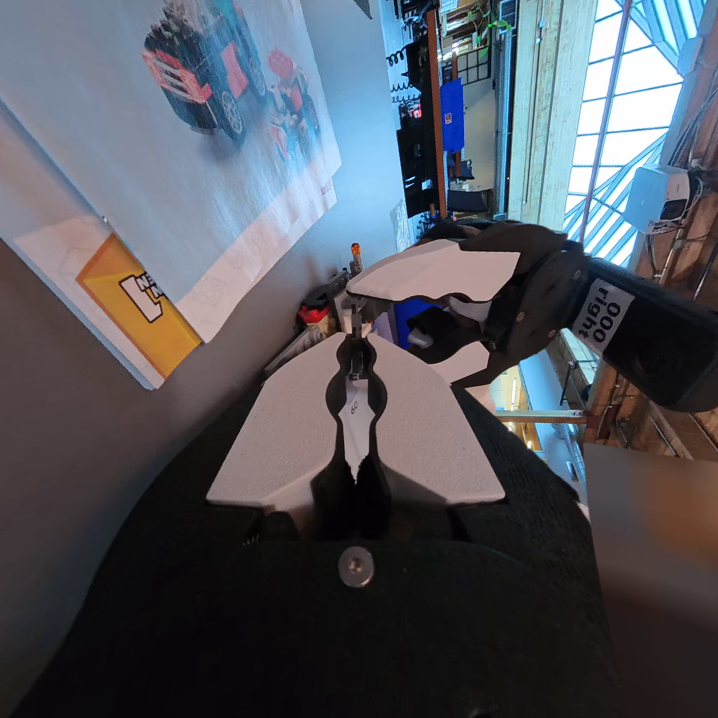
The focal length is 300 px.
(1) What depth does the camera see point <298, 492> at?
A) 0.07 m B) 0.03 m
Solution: A) 0.07 m
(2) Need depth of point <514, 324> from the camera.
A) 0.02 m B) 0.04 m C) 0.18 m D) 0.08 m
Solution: C) 0.18 m
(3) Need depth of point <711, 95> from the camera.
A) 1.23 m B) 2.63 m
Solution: B) 2.63 m
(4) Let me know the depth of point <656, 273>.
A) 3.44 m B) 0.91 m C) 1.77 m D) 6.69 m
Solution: A) 3.44 m
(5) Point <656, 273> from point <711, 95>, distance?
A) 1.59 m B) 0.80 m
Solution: A) 1.59 m
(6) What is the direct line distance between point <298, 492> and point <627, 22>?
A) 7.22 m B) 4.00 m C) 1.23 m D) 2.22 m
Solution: A) 7.22 m
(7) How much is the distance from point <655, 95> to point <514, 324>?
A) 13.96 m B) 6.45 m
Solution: B) 6.45 m
